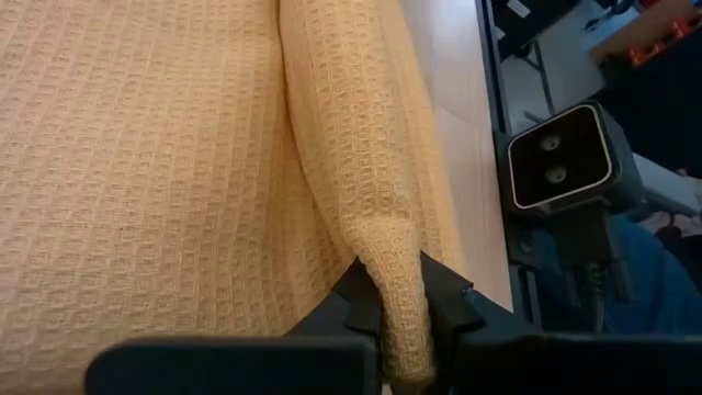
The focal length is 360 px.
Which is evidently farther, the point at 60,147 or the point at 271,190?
the point at 271,190

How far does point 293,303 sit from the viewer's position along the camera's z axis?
0.338 feet

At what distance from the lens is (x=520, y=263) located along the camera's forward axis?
0.523 ft

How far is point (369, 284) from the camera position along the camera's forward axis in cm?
7.6

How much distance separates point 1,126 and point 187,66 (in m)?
0.048

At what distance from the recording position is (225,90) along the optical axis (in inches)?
4.34

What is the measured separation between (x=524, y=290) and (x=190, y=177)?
14.2 cm

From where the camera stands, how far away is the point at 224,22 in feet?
0.396

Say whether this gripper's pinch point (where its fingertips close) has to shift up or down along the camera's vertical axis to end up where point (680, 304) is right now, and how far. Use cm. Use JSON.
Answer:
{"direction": "down", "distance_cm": 16.2}

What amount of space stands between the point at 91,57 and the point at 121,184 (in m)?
0.038

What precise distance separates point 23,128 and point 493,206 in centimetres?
16.5

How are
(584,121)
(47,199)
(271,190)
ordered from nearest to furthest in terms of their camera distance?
(47,199)
(271,190)
(584,121)

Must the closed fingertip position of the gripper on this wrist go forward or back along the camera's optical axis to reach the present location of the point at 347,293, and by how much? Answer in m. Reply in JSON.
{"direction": "back", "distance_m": 0.038}

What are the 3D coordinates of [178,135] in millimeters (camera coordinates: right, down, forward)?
(-49, -18, 99)

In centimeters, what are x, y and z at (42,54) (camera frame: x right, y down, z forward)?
(-7.9, -3.7, 9.0)

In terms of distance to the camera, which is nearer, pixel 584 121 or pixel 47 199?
pixel 47 199

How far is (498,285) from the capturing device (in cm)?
14.7

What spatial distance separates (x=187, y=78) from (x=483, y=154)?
135 mm

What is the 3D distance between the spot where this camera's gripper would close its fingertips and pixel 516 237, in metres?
0.085

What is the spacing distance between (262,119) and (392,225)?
0.056 metres

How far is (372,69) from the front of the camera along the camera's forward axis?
0.327 ft

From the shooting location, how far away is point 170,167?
3.75 inches

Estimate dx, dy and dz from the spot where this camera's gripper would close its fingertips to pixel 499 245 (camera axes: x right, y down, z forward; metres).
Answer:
(0.054, 0.001, 0.048)

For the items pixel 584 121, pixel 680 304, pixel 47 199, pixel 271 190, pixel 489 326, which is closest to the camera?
pixel 489 326

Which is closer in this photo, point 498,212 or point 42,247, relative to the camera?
point 42,247

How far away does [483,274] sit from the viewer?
0.145 metres

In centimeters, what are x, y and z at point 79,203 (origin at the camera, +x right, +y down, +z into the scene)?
(-6.4, 0.1, 8.2)
